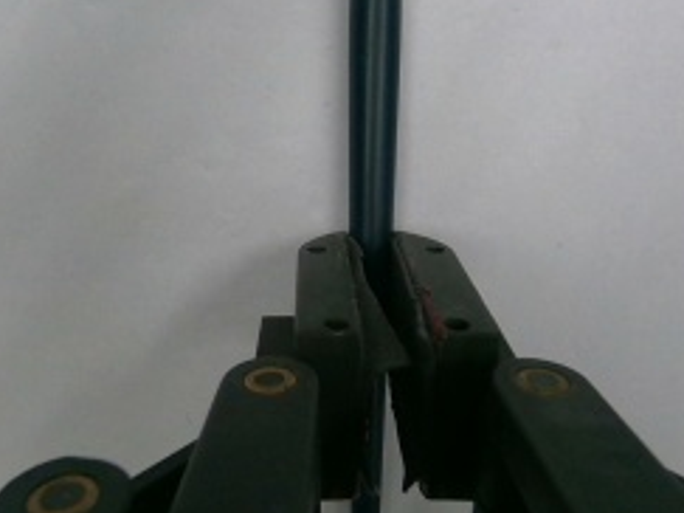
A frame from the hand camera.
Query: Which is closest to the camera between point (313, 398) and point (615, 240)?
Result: Point (313, 398)
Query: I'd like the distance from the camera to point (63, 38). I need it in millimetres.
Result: About 96 millimetres
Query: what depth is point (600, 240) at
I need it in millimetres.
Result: About 108 millimetres
